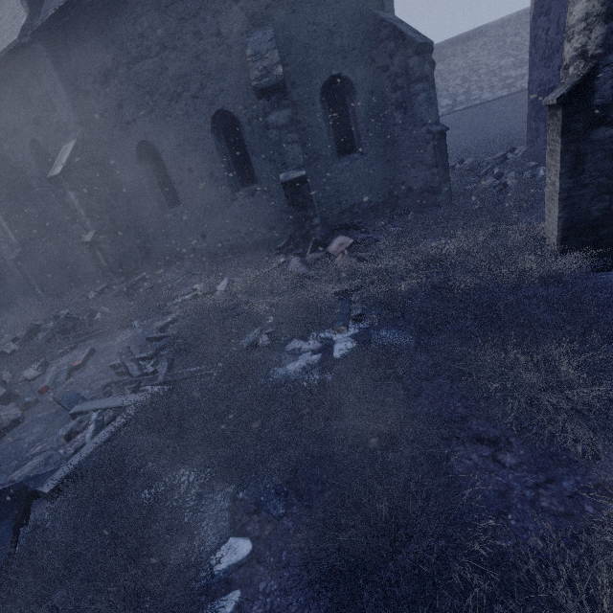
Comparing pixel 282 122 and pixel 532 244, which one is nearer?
pixel 532 244

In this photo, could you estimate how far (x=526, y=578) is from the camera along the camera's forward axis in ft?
4.96

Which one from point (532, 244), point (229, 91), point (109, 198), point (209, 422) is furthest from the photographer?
point (109, 198)

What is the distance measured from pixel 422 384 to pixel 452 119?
32281 mm

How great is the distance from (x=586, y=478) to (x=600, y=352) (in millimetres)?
1092

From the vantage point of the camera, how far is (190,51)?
7355 mm

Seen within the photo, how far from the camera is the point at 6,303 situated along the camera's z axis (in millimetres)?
13805

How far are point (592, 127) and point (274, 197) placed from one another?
6.49 meters

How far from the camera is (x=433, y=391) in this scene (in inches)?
124

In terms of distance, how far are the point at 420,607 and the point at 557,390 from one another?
1.88m

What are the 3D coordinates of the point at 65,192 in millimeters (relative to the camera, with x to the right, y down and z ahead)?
(-6981, -3317, 8883)

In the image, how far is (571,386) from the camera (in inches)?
96.7

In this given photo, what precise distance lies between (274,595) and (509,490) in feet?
5.74

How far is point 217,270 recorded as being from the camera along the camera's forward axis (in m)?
8.41

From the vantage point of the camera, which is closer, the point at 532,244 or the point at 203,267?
the point at 532,244

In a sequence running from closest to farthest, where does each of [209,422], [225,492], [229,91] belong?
[225,492] < [209,422] < [229,91]

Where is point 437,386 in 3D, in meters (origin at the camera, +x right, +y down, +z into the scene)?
(1.37, 0.84, 3.20)

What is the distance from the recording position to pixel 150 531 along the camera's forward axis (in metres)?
2.31

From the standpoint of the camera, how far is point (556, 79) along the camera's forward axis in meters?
8.70

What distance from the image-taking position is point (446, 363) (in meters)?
3.22

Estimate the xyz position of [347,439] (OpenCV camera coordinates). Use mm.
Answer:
(356, 1161, 2682)

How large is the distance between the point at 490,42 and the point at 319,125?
32074 mm
